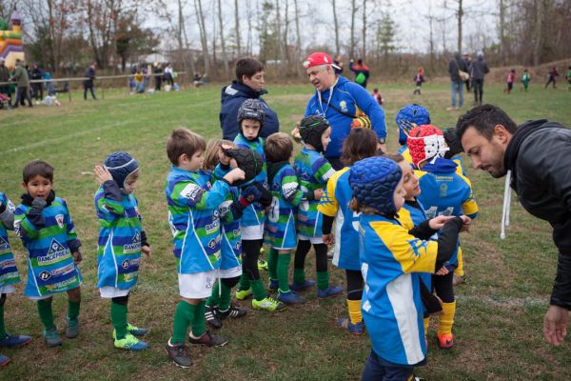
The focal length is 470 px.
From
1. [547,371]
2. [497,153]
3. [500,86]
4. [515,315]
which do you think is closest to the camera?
[497,153]

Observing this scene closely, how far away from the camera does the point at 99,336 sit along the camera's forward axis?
3957mm

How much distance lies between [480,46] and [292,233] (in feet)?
162

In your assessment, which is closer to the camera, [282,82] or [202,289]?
[202,289]

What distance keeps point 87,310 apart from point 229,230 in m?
1.71

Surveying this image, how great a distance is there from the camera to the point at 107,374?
345 centimetres

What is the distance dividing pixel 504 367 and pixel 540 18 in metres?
41.1

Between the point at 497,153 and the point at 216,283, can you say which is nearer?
the point at 497,153

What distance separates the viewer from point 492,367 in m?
3.37

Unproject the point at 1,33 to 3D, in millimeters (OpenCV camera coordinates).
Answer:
(-14932, -8229, 24875)

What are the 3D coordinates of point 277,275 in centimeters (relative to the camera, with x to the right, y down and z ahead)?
(-8, 82, 454)

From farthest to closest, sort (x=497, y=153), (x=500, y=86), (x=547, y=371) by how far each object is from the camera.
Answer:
(x=500, y=86), (x=547, y=371), (x=497, y=153)

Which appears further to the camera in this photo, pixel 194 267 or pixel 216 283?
pixel 216 283

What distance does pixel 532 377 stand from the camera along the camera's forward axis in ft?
10.6

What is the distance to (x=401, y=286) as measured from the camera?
2.55 m

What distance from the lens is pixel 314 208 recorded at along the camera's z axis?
436 cm

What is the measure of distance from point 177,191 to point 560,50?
42435 mm

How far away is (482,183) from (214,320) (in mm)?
5826

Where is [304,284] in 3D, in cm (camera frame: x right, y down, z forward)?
(19, 94, 473)

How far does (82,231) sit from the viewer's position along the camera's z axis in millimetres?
6320

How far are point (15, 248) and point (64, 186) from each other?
282cm

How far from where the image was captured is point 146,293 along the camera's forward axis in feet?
15.2

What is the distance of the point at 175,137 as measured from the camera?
340 centimetres
